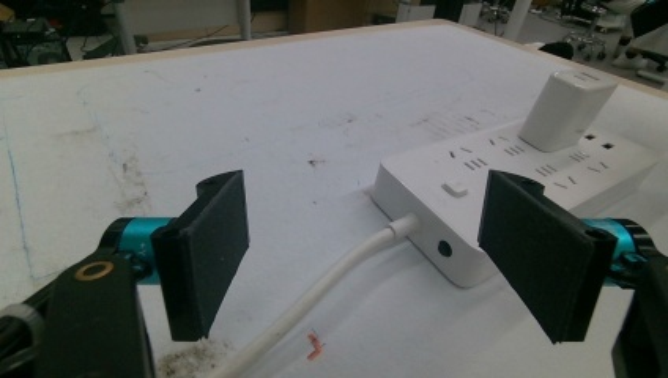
- Say how far the spot at 489,358 is from the spot at 106,181. Use meters. Leave out the unit.
= 0.24
- The spot at 112,203 or the spot at 27,100: which one is farther away from the camera?
= spot at 27,100
- dist the spot at 52,129 to the spot at 2,203, in meters? Leave out the unit.
= 0.08
- In this picture, how far from the camera is the spot at 161,211, in meters? Leave out the unit.
= 0.20
